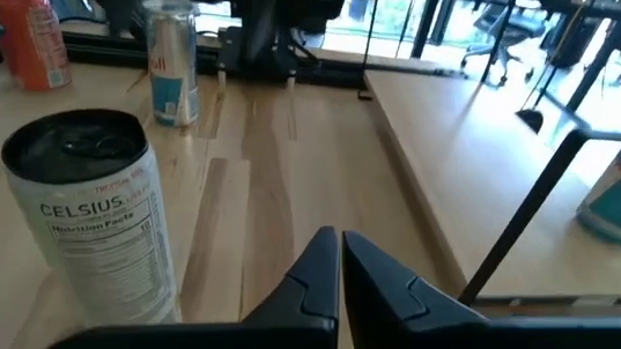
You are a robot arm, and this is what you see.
<question>Which has the larger depth value, point [419, 86] or point [182, 289]?</question>
<answer>point [419, 86]</answer>
<question>Give the 3D distance separating point [604, 80] and point [182, 289]. (Unit: centimetres)</question>
<answer>451.5</answer>
<question>Distance from camera: which is greater, point [604, 80] or point [111, 132]?</question>
<answer>point [604, 80]</answer>
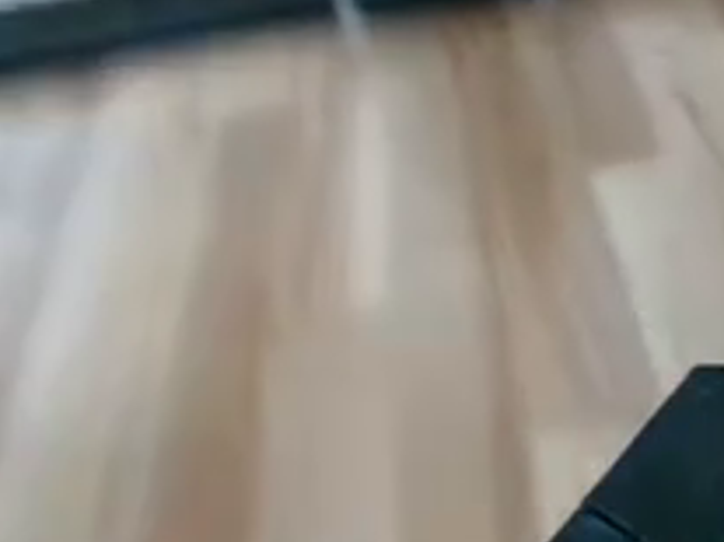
<question>Which has the larger depth value, point [302, 494] or point [708, 403]?</question>
<answer>point [302, 494]</answer>
<question>Give the 3D distance separating point [351, 456] and point [407, 141]. (Unit: centimetres)</question>
<answer>19.4</answer>
<question>Distance from camera: which is greater, point [407, 141] or point [701, 288]?</question>
<answer>point [407, 141]</answer>
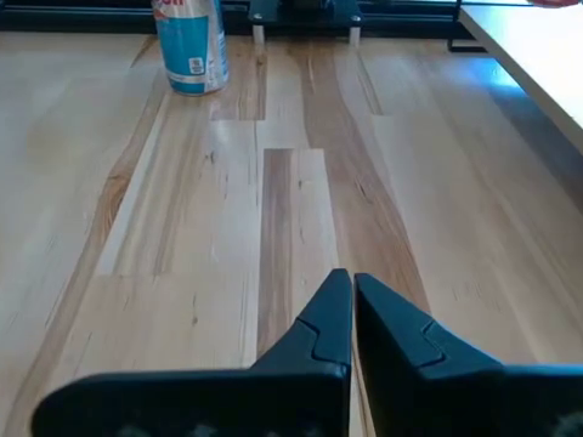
<question>Which has the larger depth value, point [569, 272] or point [92, 177]?</question>
<answer>point [92, 177]</answer>
<question>Give the 3D distance separating point [569, 272] and point [156, 141]. (Unit: centimetres)</question>
<answer>29.1</answer>
<question>Distance from camera: which is greater, point [156, 344] or point [380, 306]?</question>
<answer>point [156, 344]</answer>
